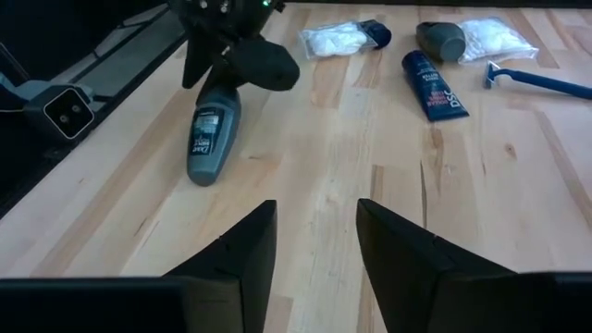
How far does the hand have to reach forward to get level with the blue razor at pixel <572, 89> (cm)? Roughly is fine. 25cm
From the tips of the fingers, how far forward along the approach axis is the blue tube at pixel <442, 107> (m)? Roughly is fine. 0.23m
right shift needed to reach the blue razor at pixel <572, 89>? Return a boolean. true
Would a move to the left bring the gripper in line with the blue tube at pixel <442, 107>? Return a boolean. false
